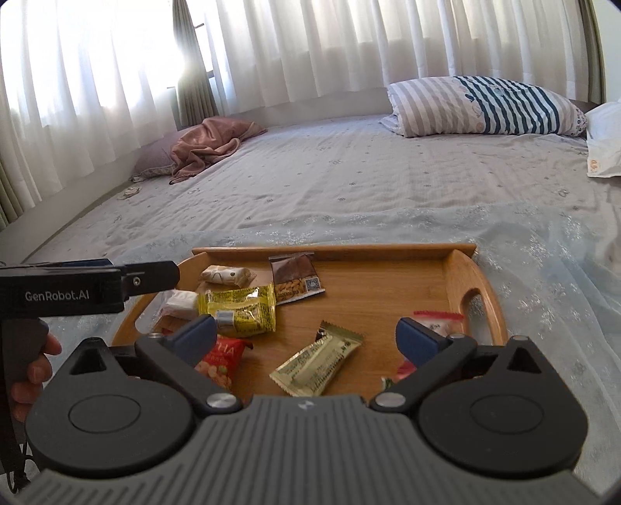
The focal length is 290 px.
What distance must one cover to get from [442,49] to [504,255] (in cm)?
133.0

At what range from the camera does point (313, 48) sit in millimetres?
1251

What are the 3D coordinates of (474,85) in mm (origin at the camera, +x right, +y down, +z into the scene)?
(682, -658, 900)

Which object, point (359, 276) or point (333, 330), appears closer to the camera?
point (333, 330)

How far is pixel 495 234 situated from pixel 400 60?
1272 millimetres

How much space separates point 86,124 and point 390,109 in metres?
1.430

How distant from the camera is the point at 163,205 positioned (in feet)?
2.345

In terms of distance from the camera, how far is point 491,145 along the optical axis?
0.720 metres

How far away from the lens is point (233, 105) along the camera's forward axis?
4.997 ft

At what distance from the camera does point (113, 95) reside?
0.946 m

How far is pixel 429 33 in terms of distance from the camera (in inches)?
41.17

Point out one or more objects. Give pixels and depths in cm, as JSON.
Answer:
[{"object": "sheer curtains", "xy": [349, 51], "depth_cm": 122.1}, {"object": "tray", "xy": [388, 288], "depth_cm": 29.1}]

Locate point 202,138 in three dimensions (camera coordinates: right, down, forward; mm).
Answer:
(-466, -486, 1170)

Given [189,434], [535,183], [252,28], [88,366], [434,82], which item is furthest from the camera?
[252,28]

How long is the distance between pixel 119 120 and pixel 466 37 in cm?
170.0

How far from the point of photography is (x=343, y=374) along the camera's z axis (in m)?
0.215

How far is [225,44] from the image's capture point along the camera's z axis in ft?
4.267

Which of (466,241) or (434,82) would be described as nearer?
(466,241)
